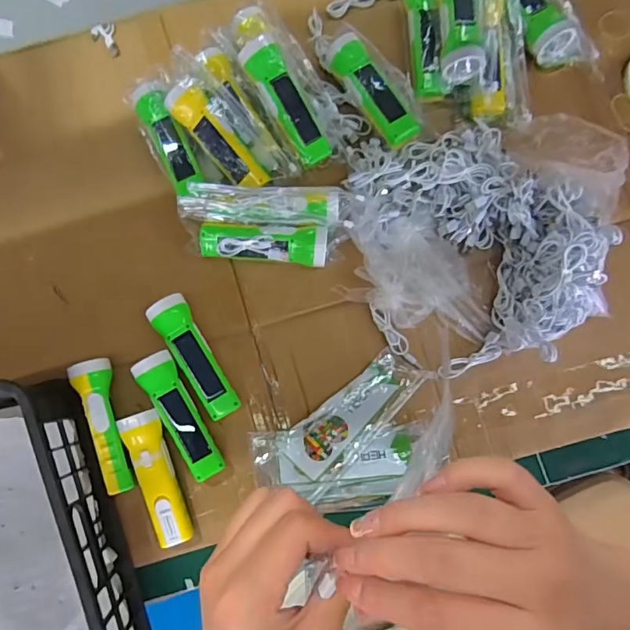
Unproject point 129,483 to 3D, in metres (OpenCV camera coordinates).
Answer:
(-0.230, 0.209, 0.566)

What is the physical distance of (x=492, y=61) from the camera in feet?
2.294

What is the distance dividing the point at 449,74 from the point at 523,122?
12.3cm

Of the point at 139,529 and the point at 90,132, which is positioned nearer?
the point at 139,529

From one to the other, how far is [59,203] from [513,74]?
2.209 ft

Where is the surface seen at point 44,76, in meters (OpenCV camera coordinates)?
(-0.411, -0.357, 0.721)

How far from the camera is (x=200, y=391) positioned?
1.956 ft

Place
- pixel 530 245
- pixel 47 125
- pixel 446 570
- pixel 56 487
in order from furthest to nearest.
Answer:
pixel 47 125 > pixel 530 245 > pixel 56 487 > pixel 446 570

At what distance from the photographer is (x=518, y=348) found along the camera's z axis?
645mm

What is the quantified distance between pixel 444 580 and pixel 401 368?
1.530 feet

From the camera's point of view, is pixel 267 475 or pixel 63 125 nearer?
pixel 267 475

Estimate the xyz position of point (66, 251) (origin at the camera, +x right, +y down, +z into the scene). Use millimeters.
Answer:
(-363, -90, 683)

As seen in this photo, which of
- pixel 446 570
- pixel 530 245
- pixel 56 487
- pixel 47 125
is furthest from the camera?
pixel 47 125

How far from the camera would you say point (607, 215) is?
619 mm

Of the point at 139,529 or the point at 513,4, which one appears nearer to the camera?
the point at 139,529

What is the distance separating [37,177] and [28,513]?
47.9cm

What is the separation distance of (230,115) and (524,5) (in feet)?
1.450

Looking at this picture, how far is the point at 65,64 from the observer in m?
0.725

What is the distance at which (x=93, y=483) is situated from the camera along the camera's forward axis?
569 millimetres

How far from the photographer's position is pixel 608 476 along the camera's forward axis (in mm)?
925

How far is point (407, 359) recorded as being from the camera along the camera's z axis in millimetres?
651

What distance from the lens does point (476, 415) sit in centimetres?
64.4

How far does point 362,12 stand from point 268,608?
2.664ft
